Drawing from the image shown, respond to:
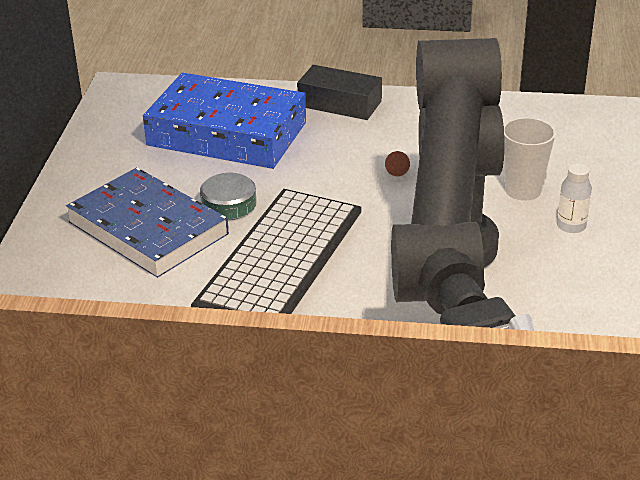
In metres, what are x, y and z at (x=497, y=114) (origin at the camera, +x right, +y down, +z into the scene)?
(0.236, -0.167, 1.608)

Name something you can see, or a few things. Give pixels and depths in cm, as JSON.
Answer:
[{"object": "book", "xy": [147, 221], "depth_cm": 177.0}, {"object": "can", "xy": [229, 194], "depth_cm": 181.5}]

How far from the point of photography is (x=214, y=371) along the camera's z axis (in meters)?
1.06

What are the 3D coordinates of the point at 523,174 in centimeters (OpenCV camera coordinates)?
(30.6, -9.8, 181.5)

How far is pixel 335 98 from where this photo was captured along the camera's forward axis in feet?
6.71

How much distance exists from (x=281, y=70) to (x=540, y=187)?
6.723 feet

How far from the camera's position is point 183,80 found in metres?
2.05

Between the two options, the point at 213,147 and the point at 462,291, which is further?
the point at 213,147

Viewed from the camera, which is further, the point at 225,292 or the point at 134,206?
the point at 134,206

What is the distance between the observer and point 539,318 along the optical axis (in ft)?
5.34

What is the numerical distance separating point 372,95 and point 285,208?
0.33m

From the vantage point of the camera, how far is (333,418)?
3.545 feet

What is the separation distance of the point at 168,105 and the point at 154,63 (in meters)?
1.91

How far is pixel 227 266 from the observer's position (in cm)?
170.3

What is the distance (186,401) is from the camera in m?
1.09

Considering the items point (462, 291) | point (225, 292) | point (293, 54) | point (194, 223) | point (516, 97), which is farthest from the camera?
point (293, 54)

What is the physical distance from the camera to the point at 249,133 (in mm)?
1908

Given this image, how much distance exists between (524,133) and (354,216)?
295mm
